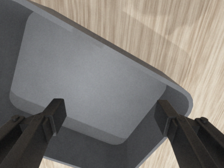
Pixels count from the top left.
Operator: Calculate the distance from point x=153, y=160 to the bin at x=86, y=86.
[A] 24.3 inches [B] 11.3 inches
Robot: [B] 11.3 inches
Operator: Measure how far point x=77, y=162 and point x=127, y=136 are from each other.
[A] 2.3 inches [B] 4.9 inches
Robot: [B] 4.9 inches
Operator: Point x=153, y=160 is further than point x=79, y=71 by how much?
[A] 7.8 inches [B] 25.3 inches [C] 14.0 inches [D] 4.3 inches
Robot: [D] 4.3 inches
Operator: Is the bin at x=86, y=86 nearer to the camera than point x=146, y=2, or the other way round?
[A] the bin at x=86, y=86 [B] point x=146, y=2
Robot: [B] point x=146, y=2
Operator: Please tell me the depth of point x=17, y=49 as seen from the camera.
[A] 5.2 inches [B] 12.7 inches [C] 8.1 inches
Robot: [C] 8.1 inches
